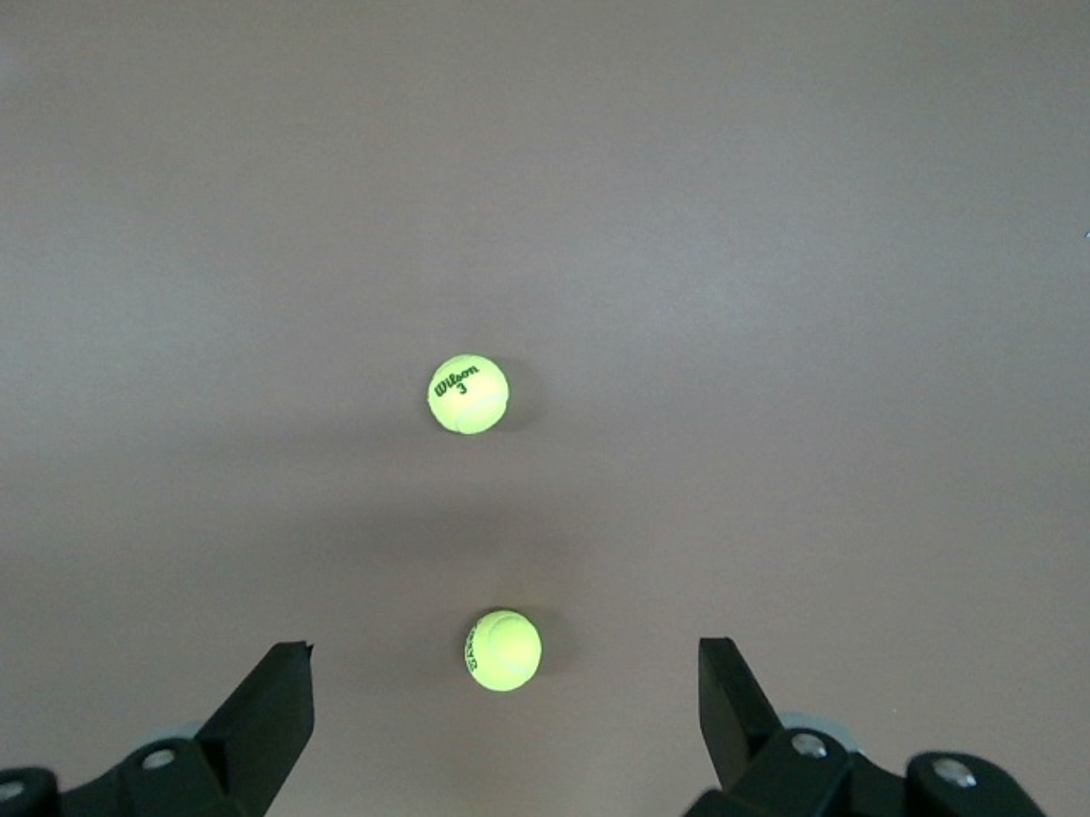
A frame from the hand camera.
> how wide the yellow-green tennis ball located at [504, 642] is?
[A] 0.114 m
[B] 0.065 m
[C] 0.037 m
[B] 0.065 m
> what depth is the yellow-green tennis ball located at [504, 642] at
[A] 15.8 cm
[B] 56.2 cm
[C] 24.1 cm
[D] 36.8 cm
[B] 56.2 cm
